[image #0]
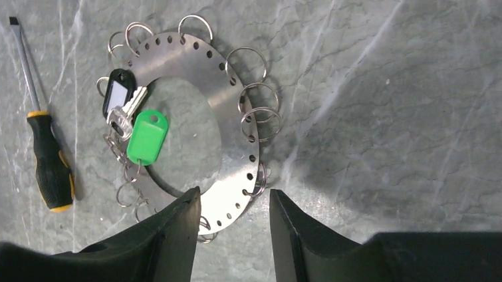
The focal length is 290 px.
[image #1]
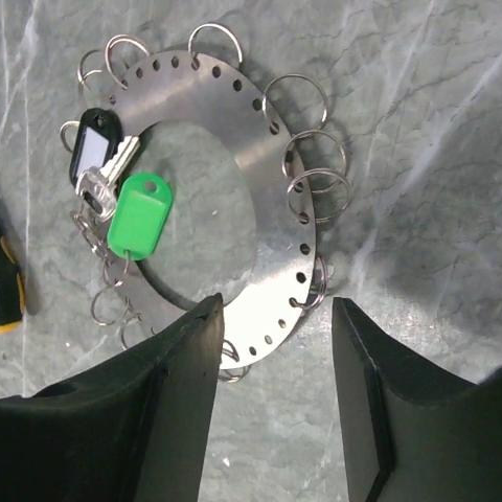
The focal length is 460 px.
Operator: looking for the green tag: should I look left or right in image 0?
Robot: left
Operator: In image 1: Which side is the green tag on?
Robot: left
